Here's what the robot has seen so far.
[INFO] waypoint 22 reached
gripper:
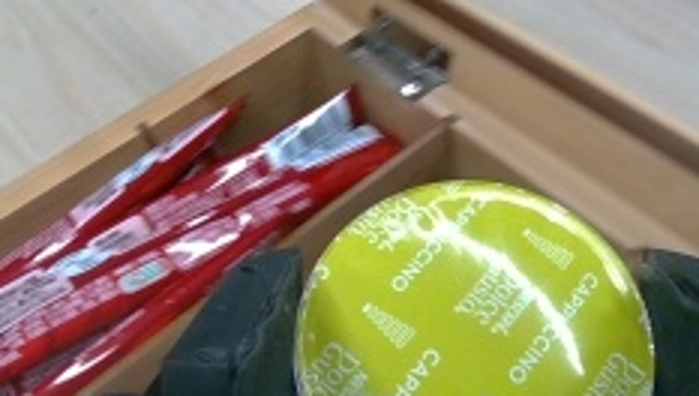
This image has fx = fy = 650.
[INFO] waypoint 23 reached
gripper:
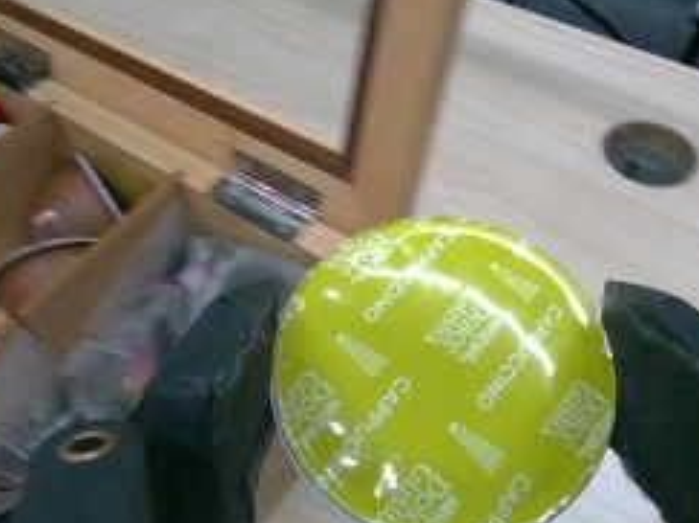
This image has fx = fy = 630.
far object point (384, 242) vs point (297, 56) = point (297, 56)
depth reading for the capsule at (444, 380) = 8 cm
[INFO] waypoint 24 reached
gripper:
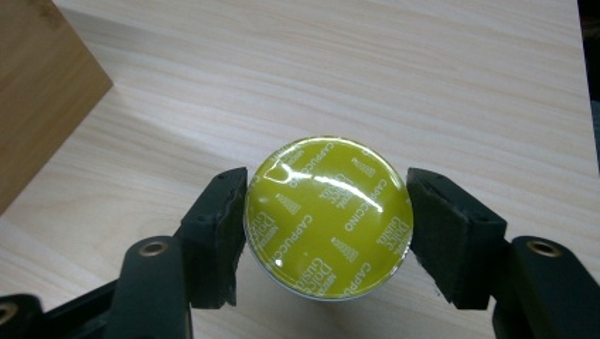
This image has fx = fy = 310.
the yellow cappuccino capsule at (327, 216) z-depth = 8 cm
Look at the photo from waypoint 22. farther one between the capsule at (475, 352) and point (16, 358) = point (16, 358)
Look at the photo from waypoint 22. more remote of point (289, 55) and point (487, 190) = point (289, 55)
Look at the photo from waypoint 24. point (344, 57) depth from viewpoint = 22 cm
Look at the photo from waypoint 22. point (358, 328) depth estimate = 8 cm
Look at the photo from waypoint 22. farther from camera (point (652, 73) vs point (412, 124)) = point (652, 73)
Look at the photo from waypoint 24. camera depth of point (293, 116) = 19 cm
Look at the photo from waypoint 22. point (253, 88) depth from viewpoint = 23 cm
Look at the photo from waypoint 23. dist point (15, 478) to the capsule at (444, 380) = 16 cm
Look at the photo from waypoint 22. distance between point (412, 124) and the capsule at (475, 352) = 15 cm
